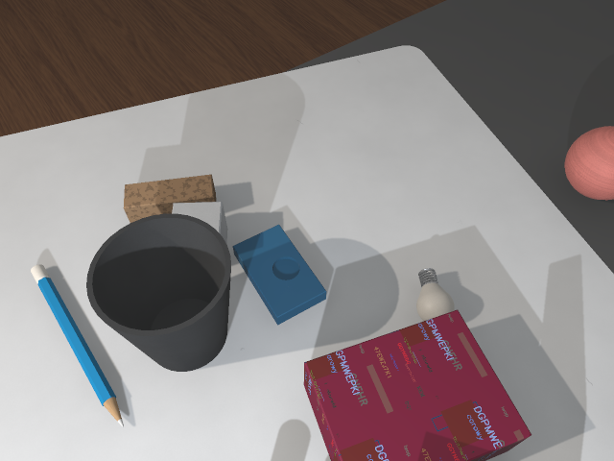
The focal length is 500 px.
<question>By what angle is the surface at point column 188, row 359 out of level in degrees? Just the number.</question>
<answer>82</answer>
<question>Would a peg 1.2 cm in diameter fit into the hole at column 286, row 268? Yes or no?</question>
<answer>Yes</answer>
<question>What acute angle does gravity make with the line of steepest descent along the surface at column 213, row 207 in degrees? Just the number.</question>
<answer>90</answer>
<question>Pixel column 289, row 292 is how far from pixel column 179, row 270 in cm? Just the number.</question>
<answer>7.3</answer>
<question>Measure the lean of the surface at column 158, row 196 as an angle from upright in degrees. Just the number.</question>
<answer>90</answer>
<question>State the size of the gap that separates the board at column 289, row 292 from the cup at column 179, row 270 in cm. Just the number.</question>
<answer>2.6</answer>
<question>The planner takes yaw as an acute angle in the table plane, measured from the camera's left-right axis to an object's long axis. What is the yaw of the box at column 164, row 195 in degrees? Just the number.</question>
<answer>10</answer>
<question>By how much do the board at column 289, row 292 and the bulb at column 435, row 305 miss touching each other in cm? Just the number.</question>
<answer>6.1</answer>
